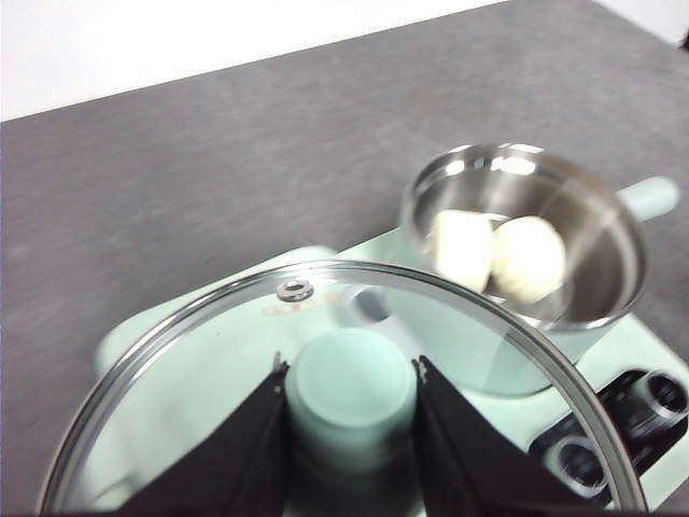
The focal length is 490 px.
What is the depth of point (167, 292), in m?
0.421
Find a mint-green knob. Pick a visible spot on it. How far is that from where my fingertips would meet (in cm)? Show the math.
Where the fingertips would meet: pixel (356, 376), depth ≈ 12.3 cm
Mint-green knob: pixel (350, 385), depth ≈ 10.3 cm
Ahead = object depth - fingertip depth = 10.3 - 12.3 = -2.0 cm
Right of the fingertips ≈ -0.1 cm
Down from the fingertips ≈ -0.3 cm
Distance = √(ahead² + right² + down²) = √((-2.0)² + (-0.1)² + (-0.3)²) = 2.0 cm
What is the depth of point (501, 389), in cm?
32.1
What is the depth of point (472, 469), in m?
0.084
